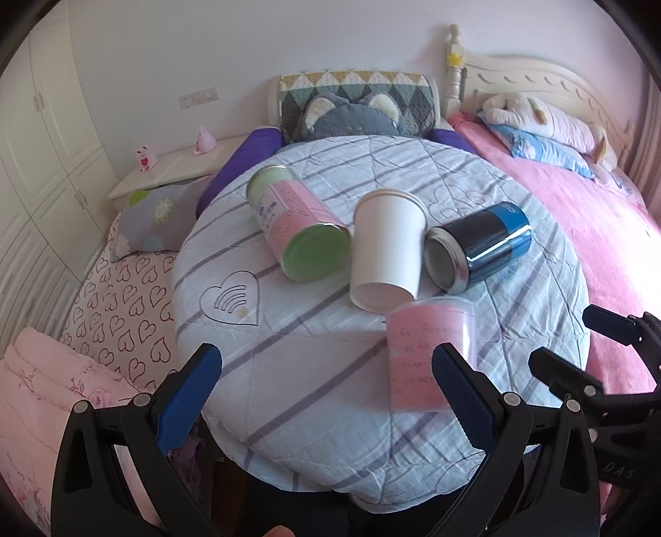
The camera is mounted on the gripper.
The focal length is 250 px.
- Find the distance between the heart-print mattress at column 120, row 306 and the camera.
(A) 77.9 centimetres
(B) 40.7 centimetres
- A
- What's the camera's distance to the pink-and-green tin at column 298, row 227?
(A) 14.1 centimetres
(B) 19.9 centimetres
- B
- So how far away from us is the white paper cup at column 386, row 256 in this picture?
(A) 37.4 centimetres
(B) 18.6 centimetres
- B
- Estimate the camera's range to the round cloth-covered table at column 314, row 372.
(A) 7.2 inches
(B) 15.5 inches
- A
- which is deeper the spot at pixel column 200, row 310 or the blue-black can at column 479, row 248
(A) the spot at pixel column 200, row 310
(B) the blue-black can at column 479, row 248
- A
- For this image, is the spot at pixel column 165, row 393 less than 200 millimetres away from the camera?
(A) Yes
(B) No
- A
